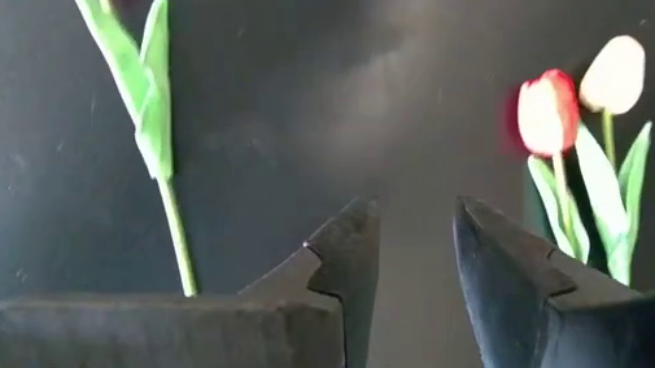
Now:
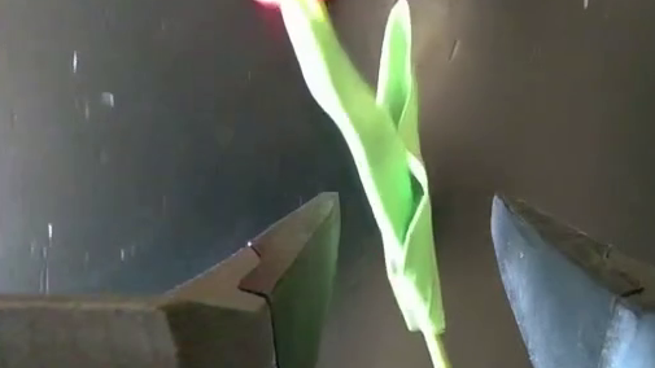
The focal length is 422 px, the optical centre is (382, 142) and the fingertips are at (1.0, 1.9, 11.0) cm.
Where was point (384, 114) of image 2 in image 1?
[132, 46]
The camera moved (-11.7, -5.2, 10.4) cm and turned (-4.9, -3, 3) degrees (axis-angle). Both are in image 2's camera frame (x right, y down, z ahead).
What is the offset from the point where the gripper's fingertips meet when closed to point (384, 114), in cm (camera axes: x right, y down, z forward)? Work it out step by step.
Match in image 1: (132, 46)
Lens distortion: small
Corrected for the turn = (132, 46) rotated by (4.9, 3, -3) degrees = (150, 23)
Parallax in x = 150 − 384 = -234 px
Pixels from centre = 150 − 382 = -232 px
Depth = (focal length × move right − pixels from centre × move ahead) / parallax = (422 × (-11.7) − (-232) × 10.4) / (-234) = (-4937.4 − (-2412.8)) / (-234) = -2524.6 / (-234) = 10.8 cm
Right of the camera = (x − centre x) × depth / focal length = (384 − 382) × 10.8 / 422 = 0.1 cm
Down from the camera = (y − centre y) × depth / focal length = (114 − 142) × 10.8 / 422 = -0.7 cm
Offset = (right, down, depth) − fingertips = (0.1, -0.7, 10.8) − (1.0, 1.9, 11.0) = (-0.9, -2.6, -0.2) cm
Would the fingertips close on that exact spot? no
